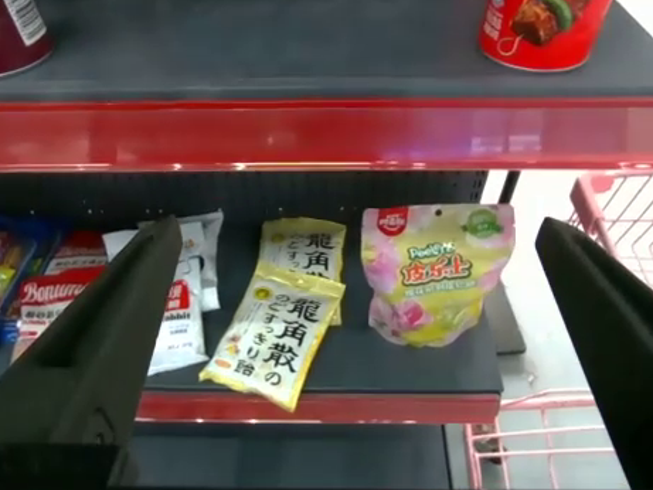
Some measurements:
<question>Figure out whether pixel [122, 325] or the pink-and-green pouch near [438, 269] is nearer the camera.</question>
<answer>Pixel [122, 325]</answer>
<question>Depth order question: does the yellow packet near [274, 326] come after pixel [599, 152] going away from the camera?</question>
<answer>Yes</answer>
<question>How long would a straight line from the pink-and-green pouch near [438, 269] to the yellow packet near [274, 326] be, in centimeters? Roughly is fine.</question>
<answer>Approx. 23 centimeters</answer>
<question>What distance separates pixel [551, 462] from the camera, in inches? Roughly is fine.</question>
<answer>Approx. 38 inches</answer>
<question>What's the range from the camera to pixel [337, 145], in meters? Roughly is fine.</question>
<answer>Approx. 0.27 meters</answer>
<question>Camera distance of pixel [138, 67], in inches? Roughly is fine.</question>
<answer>Approx. 11 inches</answer>
